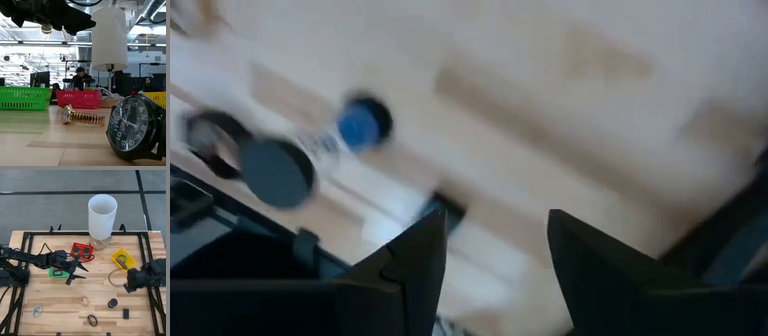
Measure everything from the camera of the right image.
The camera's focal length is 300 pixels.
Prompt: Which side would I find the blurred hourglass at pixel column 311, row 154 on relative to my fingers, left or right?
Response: Left

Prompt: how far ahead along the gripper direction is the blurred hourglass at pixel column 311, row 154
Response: 6.7 centimetres

